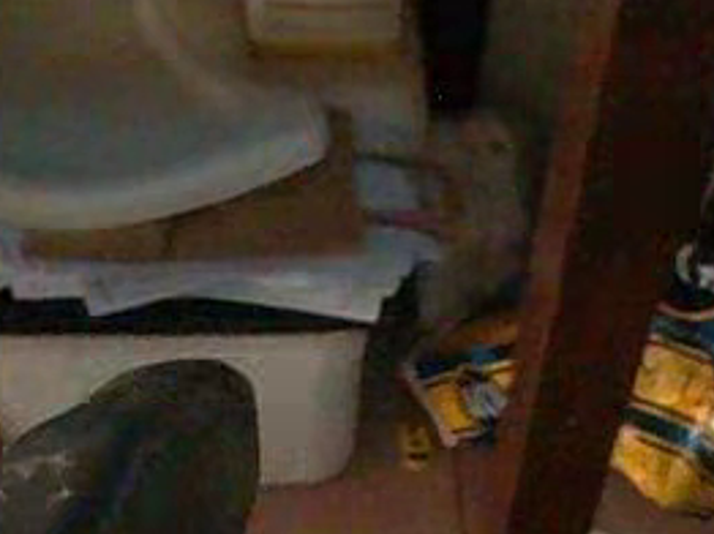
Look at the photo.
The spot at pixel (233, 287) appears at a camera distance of 82.3 cm.
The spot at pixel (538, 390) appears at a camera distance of 62.1 cm.
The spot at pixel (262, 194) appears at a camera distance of 86.8 cm.
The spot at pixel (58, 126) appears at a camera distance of 88.8 cm.
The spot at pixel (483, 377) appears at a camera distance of 91.9 cm.
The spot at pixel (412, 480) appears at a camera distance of 98.2 cm.
